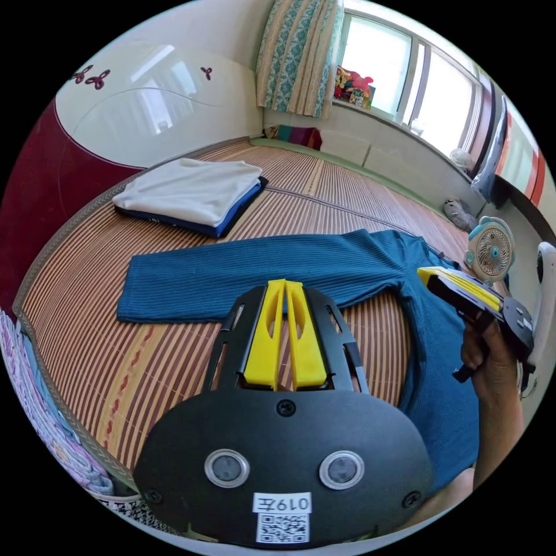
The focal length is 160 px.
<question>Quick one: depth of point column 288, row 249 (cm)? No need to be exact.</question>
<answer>29cm</answer>
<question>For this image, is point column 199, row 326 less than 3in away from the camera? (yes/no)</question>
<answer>No</answer>
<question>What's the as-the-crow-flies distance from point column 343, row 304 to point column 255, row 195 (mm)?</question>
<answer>363mm</answer>
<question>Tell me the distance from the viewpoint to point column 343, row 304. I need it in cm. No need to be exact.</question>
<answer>23cm</answer>
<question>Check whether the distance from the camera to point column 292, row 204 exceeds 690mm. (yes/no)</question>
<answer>No</answer>
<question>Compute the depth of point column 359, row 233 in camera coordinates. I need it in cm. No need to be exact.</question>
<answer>35cm</answer>
